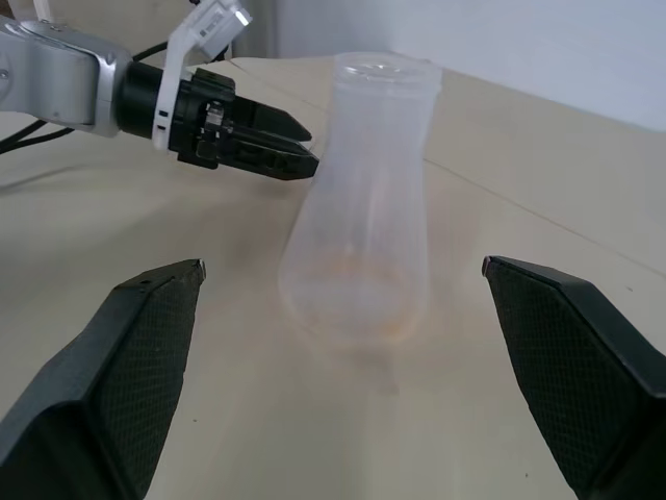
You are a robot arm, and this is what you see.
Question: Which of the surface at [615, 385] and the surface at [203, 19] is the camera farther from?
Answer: The surface at [203, 19]

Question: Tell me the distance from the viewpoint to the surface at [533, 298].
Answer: 8.0cm

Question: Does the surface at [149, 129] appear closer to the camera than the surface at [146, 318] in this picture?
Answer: No

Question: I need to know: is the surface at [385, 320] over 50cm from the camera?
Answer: No

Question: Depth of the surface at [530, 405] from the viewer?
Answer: 8.1cm

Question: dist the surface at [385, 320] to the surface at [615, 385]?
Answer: 17.1cm

